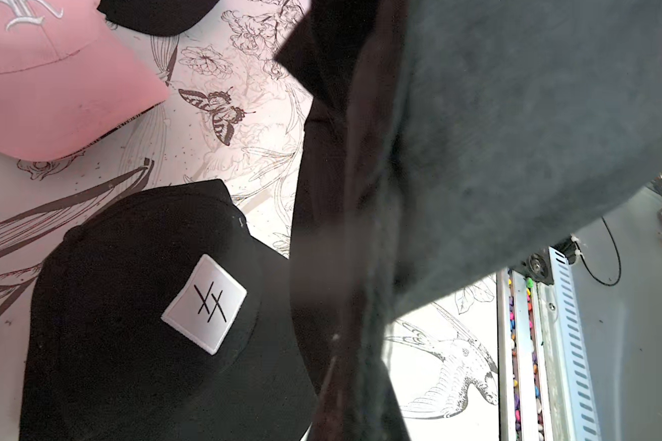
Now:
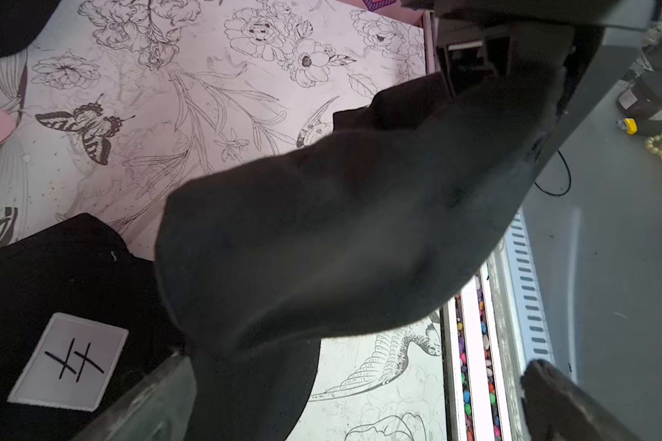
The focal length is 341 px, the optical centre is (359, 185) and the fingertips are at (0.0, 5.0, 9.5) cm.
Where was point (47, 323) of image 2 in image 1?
[198, 260]
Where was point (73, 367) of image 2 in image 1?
[208, 307]
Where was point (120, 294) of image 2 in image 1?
[243, 256]
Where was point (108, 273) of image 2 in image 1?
[237, 234]
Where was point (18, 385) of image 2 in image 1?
[171, 307]
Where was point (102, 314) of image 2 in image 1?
[232, 269]
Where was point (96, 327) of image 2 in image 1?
[228, 278]
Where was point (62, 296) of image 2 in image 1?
[208, 242]
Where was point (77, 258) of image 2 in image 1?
[218, 213]
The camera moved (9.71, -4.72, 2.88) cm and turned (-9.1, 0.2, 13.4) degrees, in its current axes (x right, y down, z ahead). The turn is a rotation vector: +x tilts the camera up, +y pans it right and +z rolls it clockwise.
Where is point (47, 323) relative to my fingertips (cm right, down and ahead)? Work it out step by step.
Match in image 1: (198, 260)
Lens distortion: small
With the camera's turn undone = (198, 260) rotated by (9.1, -0.2, -13.4) degrees = (216, 239)
Parallax in x = 216 − 47 = 169 px
Pixels from centre = 216 − 359 = -143 px
Depth = (focal length × move right − pixels from centre × move ahead) / parallax = (341 × 9.71 − (-143) × 2.88) / 169 = (3311.11 − (-411.84)) / 169 = 3722.95 / 169 = 22.0 cm
Right of the camera ≈ -20.2 cm
Down from the camera ≈ 8.4 cm
Offset = (right, down, depth) − fingertips = (-20.2, 8.4, 22.0) − (0.0, 5.0, 9.5) = (-20.2, 3.4, 12.5) cm
Would closing now pinch that exact spot? no
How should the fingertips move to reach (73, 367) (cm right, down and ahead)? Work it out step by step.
Match in image 1: (208, 307)
Lens distortion: small
With the camera's turn undone = (208, 307) rotated by (9.1, -0.2, -13.4) degrees = (239, 279)
Parallax in x = 239 − 73 = 166 px
Pixels from centre = 239 − 359 = -120 px
Depth = (focal length × move right − pixels from centre × move ahead) / parallax = (341 × 9.71 − (-120) × 2.88) / 166 = (3311.11 − (-345.6)) / 166 = 3656.71 / 166 = 22.0 cm
Right of the camera ≈ -18.5 cm
Down from the camera ≈ 11.1 cm
Offset = (right, down, depth) − fingertips = (-18.5, 11.1, 22.0) − (0.0, 5.0, 9.5) = (-18.5, 6.1, 12.5) cm
Would closing now pinch that exact spot? no
